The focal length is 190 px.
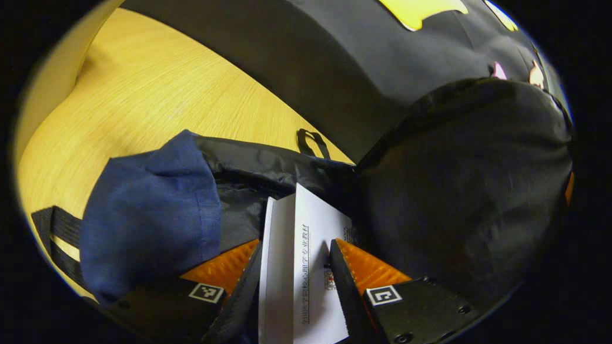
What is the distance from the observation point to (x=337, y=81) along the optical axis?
349 millimetres

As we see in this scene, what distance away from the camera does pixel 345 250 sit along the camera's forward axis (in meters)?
0.129

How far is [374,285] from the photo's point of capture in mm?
81

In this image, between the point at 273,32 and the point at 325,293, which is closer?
the point at 325,293

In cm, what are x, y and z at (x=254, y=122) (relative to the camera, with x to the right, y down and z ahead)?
(-7.5, -8.1, 25.4)

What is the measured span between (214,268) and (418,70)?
506 mm

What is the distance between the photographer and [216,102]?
207 millimetres

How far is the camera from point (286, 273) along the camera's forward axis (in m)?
0.118

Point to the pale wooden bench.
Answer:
[152, 93]

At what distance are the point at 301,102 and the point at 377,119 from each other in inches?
7.64

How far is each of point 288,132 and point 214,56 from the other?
0.763 ft

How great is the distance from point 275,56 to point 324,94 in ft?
0.479

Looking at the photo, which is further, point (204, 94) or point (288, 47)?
point (288, 47)

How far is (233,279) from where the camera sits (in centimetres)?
8.3

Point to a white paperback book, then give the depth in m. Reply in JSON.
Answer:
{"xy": [301, 269], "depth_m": 0.121}

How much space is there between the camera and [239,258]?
108mm

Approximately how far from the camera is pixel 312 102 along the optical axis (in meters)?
0.396

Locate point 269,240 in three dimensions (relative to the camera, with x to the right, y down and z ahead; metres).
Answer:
(-0.030, 0.066, 0.145)
